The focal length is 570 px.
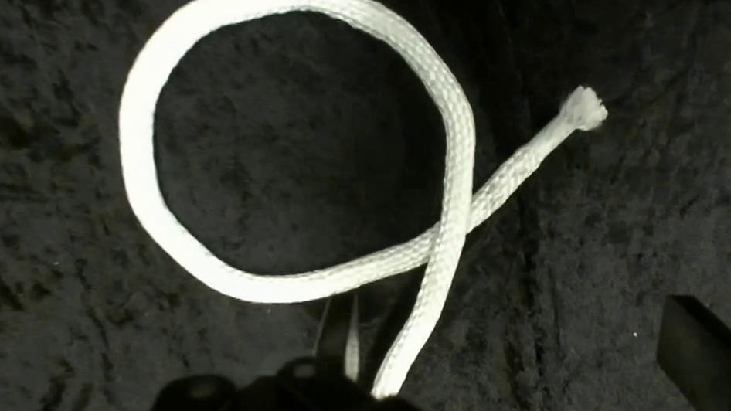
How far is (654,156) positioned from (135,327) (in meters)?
0.284

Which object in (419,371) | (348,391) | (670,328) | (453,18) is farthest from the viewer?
(419,371)

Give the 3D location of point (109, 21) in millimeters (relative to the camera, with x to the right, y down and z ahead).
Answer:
(-113, -82, 266)

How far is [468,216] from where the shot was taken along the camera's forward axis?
27.3 centimetres

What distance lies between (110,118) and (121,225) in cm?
5.1

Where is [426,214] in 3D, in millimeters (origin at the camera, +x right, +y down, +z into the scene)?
(31, 5, 288)

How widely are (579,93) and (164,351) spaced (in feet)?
0.817

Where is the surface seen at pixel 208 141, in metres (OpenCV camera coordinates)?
(-0.075, -0.030, 0.278)

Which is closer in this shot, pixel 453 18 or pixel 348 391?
pixel 348 391

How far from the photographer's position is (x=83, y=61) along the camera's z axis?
269 millimetres

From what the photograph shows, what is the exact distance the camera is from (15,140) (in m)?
0.275

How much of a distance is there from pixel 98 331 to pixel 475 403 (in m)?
0.207

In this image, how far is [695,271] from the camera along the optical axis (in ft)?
1.002

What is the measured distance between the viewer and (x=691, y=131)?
28.7cm

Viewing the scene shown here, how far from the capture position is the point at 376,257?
287 millimetres

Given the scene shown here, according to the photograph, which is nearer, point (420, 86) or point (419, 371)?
point (420, 86)

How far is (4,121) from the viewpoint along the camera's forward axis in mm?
273

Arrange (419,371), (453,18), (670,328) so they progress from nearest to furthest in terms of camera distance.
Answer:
(670,328)
(453,18)
(419,371)

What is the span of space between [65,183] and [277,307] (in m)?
0.117

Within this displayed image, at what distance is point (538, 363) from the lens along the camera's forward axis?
1.025 ft

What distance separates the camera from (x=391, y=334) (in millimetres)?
304

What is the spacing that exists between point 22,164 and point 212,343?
0.124 m

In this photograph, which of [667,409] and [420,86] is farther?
[667,409]
